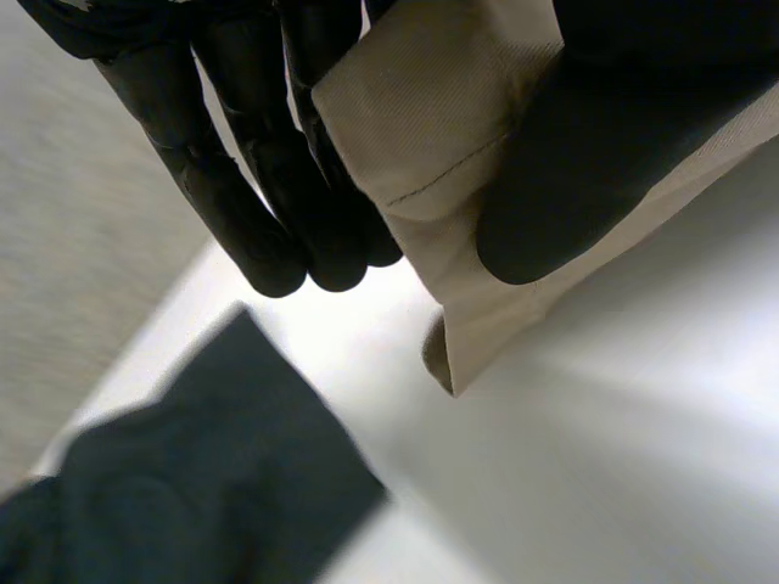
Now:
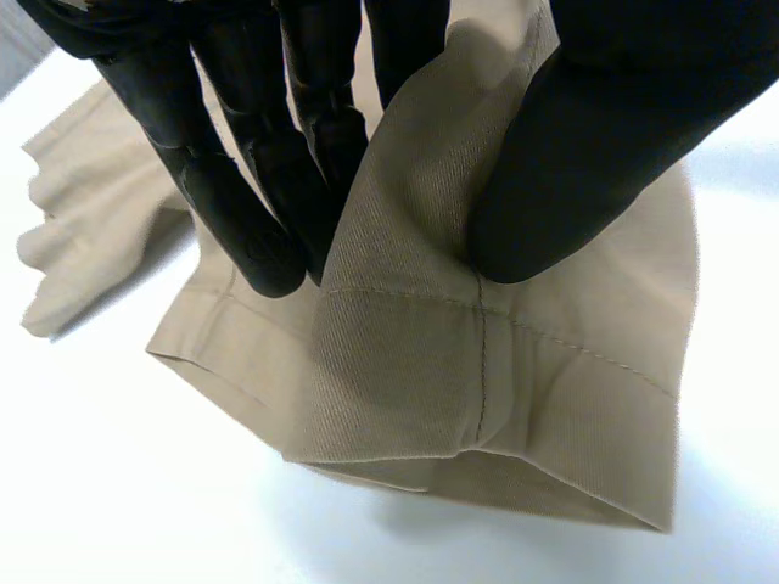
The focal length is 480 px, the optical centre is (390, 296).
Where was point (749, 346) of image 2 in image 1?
out of view
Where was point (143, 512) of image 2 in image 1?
out of view
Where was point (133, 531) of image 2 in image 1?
out of view
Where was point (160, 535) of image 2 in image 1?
out of view
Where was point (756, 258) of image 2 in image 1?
out of view
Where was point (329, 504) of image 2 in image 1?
out of view
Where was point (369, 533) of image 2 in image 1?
out of view
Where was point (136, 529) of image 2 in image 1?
out of view
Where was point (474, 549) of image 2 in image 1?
out of view
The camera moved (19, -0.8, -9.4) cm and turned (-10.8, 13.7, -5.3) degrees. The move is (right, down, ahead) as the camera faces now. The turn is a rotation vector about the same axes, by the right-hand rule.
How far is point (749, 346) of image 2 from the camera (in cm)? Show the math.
In image 1: out of view, so can't triangulate
Depth ≈ 14.6 cm
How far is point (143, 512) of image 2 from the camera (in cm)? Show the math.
In image 1: out of view, so can't triangulate
Depth ≈ 21.6 cm
